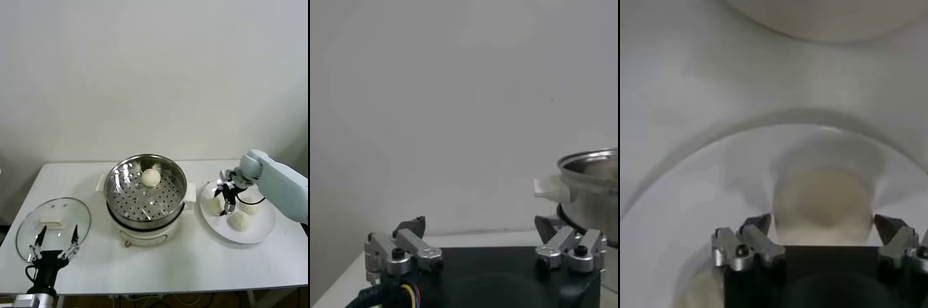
**please estimate depth for the point at [730, 190]
Measure in mm.**
Close to 239 millimetres.

**Which is at a greater distance from the camera, the point at [750, 262] or the point at [815, 53]?**
The point at [815, 53], by depth.

**Checking: how far is the plate at [665, 192] from the point at [900, 190] in mm?**
Just about 200 millimetres.

